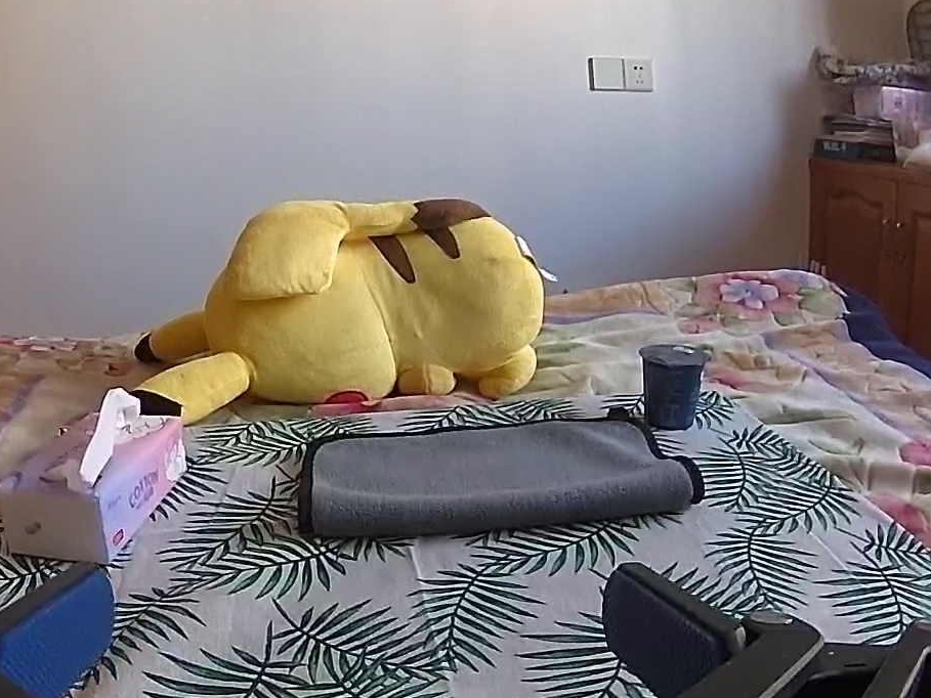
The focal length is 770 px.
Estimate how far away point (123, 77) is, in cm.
163.1
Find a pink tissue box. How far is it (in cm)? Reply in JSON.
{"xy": [98, 495], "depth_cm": 46.8}
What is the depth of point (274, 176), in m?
1.732
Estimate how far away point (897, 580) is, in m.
0.391
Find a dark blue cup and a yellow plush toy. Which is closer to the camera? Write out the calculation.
Dark blue cup: at (671, 383), depth: about 63.9 cm
Yellow plush toy: at (368, 316), depth: about 80.5 cm
Depths: 63.9 < 80.5
Closer: dark blue cup
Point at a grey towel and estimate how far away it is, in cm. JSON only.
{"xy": [496, 474], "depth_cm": 56.7}
